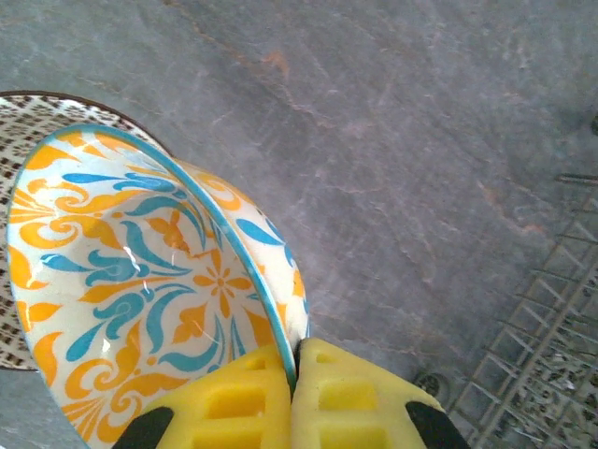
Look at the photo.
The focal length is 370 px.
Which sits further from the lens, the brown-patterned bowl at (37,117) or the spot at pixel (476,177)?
The spot at pixel (476,177).
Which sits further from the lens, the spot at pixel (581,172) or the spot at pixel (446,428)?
The spot at pixel (581,172).
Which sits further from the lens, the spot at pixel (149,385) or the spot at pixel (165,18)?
The spot at pixel (165,18).
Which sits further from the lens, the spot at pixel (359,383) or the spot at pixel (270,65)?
The spot at pixel (270,65).
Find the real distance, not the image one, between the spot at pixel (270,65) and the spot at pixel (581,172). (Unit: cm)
Roughly 38.2 centimeters.
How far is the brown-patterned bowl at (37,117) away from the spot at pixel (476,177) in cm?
Roughly 33.1 centimeters.
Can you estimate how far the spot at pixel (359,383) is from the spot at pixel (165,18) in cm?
Roughly 21.7 centimeters.
